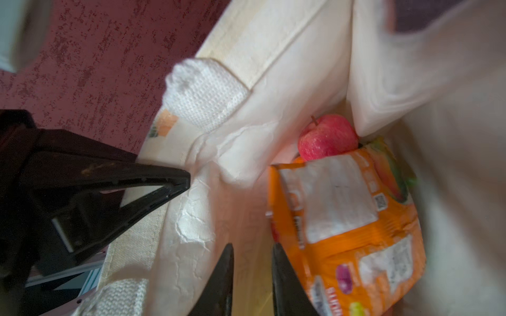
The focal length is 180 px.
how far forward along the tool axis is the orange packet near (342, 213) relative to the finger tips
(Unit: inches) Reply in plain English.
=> The approach-axis offset between the TCP and the orange packet near (342, 213) is 1.5 inches.
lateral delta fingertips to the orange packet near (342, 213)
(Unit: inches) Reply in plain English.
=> The arm's lateral step to align the jaws with the orange packet near (342, 213) is 2.8 inches right.
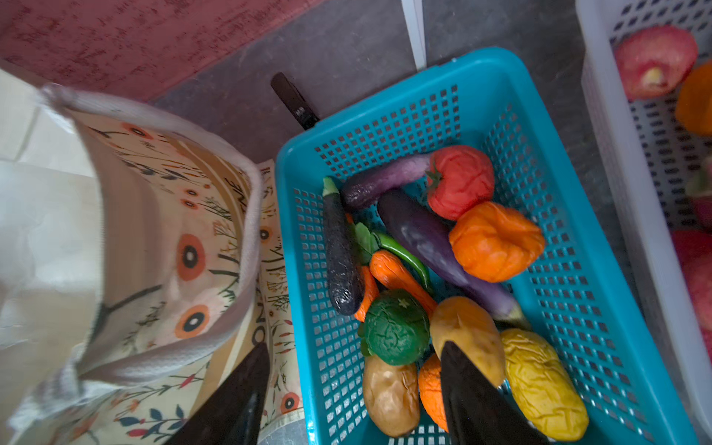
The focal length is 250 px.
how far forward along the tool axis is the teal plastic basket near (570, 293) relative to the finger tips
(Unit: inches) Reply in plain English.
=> The approach-axis offset between the TCP and the teal plastic basket near (570, 293) is 3.6 inches.
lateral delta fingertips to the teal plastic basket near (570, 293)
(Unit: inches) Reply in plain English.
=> The arm's lateral step to align the jaws with the teal plastic basket near (570, 293) is 7.1 inches right.
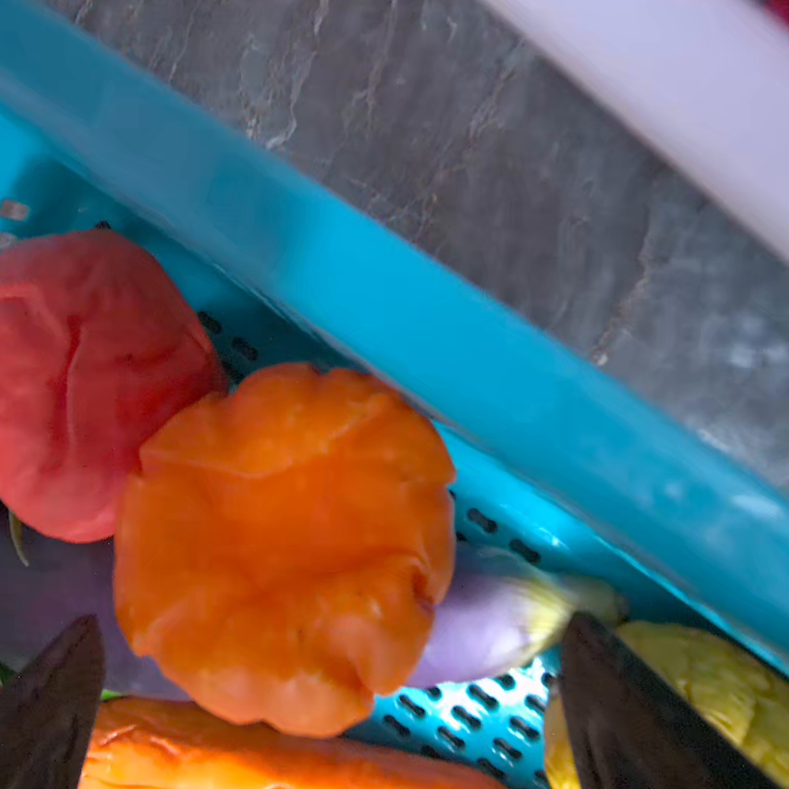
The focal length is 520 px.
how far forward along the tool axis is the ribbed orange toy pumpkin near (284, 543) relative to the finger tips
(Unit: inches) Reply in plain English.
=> The approach-axis offset between the TCP and the ribbed orange toy pumpkin near (284, 543) is 0.2 inches.
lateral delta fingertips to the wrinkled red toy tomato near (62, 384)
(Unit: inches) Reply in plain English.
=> The arm's lateral step to align the jaws with the wrinkled red toy tomato near (62, 384) is 2.2 inches left.
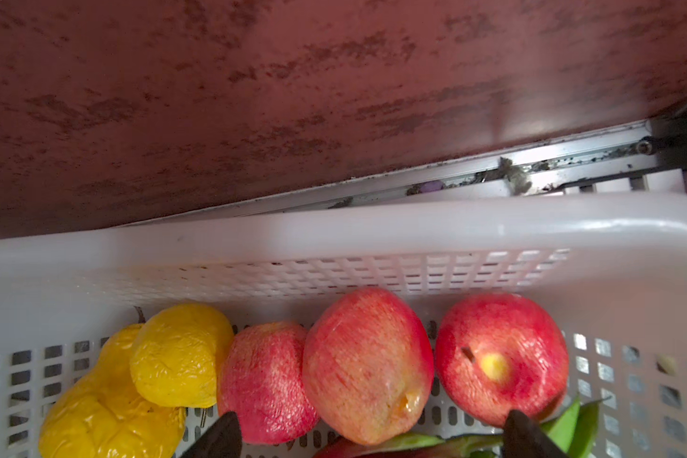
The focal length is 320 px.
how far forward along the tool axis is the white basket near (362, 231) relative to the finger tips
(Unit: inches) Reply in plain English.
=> The approach-axis offset between the TCP and the white basket near (362, 231) is 1.4 inches.
